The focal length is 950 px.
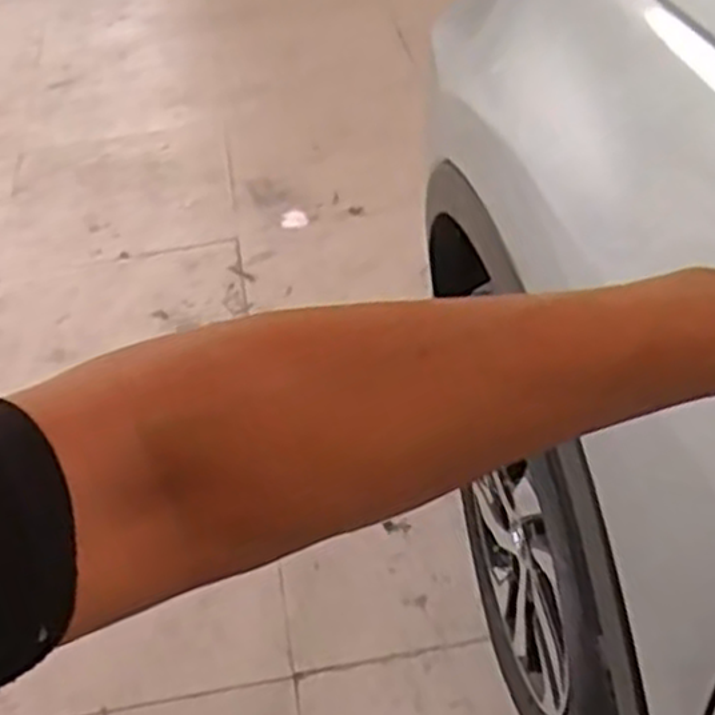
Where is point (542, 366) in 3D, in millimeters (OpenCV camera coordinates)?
(63, 3, 323)

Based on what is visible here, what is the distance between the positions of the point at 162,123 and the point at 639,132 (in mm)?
1761

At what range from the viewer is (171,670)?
142.9cm

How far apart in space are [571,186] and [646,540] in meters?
0.599

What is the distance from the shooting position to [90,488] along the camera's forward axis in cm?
26.3

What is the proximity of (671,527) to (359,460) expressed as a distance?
1.609 ft

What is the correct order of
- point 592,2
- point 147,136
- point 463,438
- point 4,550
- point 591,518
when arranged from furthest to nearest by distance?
point 147,136, point 592,2, point 591,518, point 463,438, point 4,550

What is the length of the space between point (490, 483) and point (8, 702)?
2.613 feet

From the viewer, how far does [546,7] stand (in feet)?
3.436

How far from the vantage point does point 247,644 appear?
1441 millimetres

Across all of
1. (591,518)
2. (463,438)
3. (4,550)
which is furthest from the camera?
(591,518)

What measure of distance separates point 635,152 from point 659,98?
2.87 inches

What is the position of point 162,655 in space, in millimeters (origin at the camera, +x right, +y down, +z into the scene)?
(-304, 464, 1444)

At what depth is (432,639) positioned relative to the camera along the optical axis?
1437 mm

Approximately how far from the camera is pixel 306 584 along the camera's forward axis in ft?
4.852

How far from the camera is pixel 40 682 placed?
1415 millimetres

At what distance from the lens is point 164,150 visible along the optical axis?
2.532 meters

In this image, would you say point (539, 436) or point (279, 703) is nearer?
point (539, 436)

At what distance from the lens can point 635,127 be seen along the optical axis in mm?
1152

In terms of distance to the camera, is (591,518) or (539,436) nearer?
(539,436)

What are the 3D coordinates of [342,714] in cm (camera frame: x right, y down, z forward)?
(-2.2, 52.1, 136.2)

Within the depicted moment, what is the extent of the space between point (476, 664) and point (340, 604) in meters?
0.226

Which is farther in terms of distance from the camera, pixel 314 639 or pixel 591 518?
pixel 314 639
